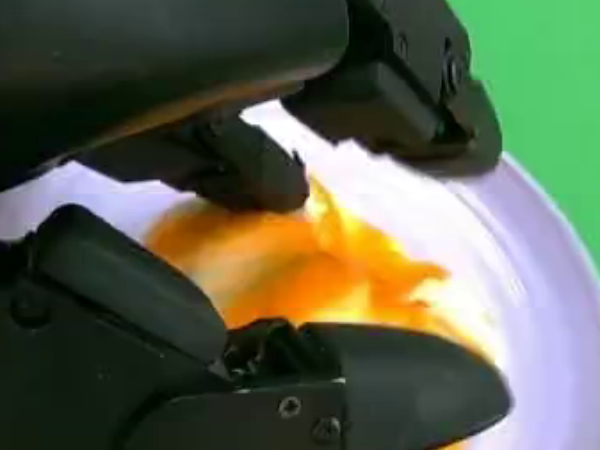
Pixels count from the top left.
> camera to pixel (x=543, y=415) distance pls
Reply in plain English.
The camera is 21.7 cm from pixel (x=543, y=415).
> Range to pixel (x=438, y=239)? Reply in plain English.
Approximately 25.9 cm.
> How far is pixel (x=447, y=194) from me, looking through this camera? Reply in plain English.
The camera is 27.0 cm from pixel (x=447, y=194).
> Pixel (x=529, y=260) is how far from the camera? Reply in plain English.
Depth: 25.3 cm.
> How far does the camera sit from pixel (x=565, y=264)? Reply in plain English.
It's 24.6 cm away.
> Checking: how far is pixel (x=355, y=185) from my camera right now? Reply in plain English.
It's about 26.3 cm away.
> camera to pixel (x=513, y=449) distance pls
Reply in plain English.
It's 21.0 cm away.
